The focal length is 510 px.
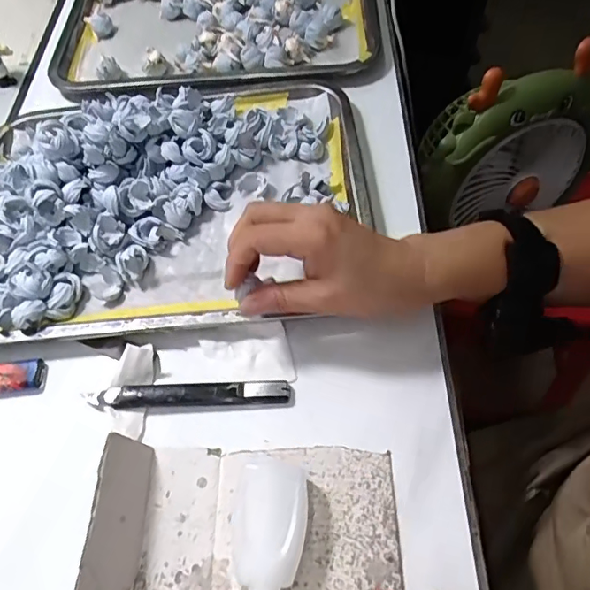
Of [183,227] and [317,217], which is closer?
[317,217]

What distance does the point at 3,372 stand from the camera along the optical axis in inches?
14.00

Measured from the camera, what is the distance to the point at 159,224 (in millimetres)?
400

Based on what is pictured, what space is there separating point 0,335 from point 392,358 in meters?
0.28

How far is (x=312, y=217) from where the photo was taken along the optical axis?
1.011ft

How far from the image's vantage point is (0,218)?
1.294ft

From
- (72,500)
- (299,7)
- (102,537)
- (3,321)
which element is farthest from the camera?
(299,7)

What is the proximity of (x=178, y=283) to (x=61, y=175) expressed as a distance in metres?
0.13

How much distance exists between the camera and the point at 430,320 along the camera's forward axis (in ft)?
1.15

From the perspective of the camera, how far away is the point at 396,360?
1.167 ft

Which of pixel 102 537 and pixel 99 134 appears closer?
pixel 102 537

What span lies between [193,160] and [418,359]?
0.24m

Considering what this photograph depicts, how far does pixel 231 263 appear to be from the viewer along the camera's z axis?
31.3 cm

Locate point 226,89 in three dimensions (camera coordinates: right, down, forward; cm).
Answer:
(-6.4, -19.1, 46.6)

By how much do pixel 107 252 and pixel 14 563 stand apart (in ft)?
0.71

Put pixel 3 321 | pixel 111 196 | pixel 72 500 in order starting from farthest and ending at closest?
1. pixel 111 196
2. pixel 3 321
3. pixel 72 500

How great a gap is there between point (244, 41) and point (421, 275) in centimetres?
31.7

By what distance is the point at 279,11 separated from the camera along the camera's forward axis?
0.50 m

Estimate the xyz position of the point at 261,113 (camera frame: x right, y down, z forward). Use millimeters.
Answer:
(-30, -164, 454)

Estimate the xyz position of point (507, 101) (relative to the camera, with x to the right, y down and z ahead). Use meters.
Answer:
(0.191, -0.174, 0.452)

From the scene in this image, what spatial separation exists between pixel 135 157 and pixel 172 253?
0.09m

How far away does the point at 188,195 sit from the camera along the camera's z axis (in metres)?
0.41

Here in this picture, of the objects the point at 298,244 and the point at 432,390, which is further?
the point at 432,390
